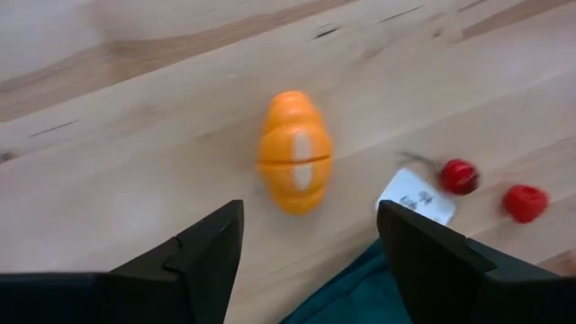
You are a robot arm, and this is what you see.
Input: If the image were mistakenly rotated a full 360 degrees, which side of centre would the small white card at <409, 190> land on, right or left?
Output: Right.
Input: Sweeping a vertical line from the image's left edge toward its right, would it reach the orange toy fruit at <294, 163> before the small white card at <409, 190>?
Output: Yes.
